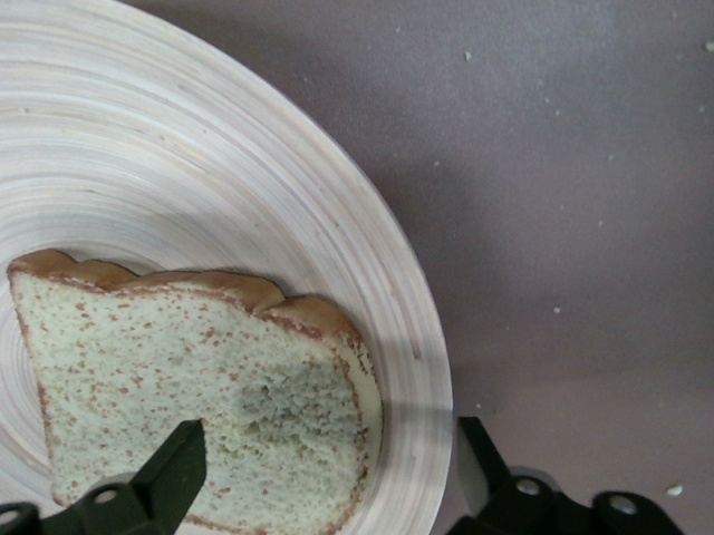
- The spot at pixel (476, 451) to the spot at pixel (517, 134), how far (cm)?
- Around 11.2 centimetres.
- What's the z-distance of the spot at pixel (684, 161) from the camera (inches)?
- Around 6.2 inches.
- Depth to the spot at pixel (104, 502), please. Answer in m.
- Around 0.101 metres.
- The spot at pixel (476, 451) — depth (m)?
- Around 0.124 metres.
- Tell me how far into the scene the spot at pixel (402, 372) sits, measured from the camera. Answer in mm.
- Around 157 millimetres.
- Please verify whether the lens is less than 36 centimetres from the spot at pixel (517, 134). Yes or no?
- Yes.
